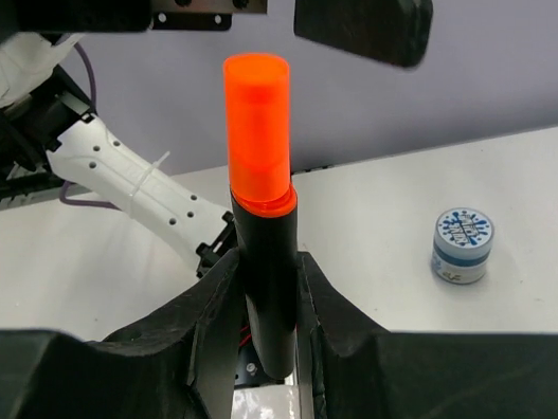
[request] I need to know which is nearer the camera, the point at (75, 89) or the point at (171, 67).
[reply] the point at (75, 89)
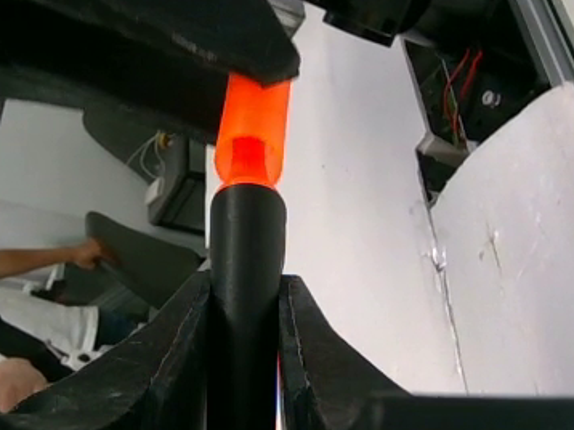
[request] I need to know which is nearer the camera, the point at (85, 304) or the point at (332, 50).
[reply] the point at (332, 50)
